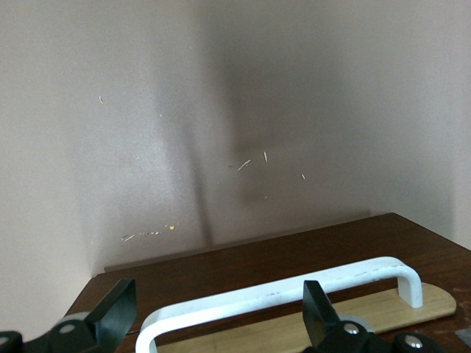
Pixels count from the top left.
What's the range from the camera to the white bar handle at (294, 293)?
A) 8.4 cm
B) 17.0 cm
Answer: B
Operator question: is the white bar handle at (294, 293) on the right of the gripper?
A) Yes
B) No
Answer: A
